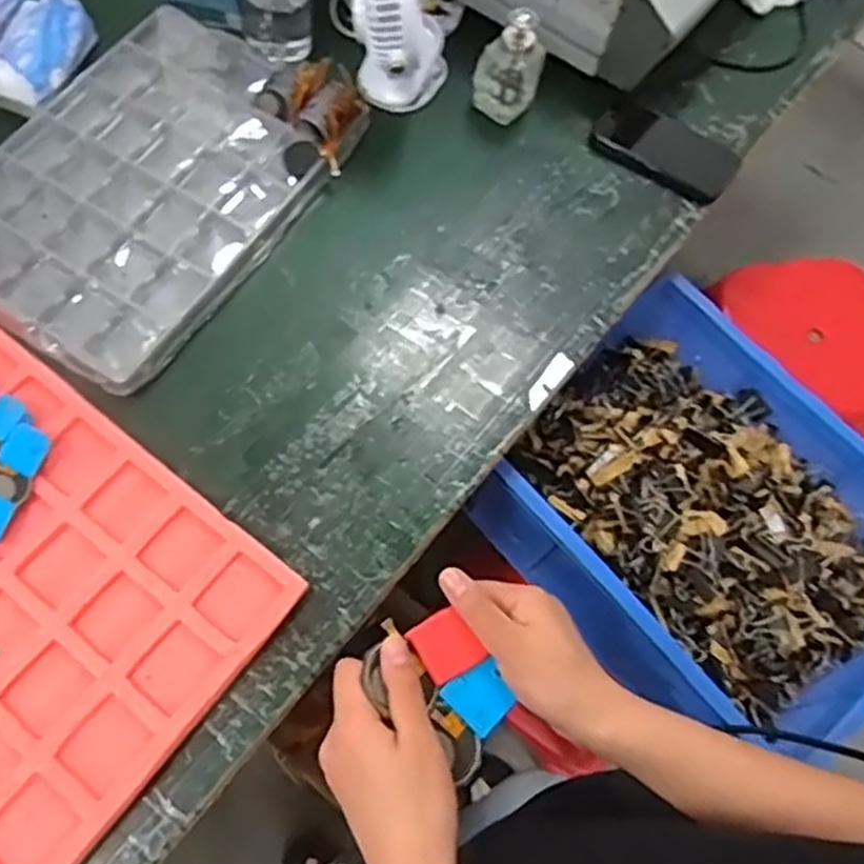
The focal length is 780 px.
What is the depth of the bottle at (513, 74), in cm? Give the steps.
Opposite edges: (536, 14), (485, 117)
Actual size ≈ 13.2 cm
Apparent size = sqrt((536 - 485)^2 + (117 - 14)^2) = 115 px
Distance from the camera = focal length * actual size / apparent size = 780 * 13.2 / 115 = 89.5 cm
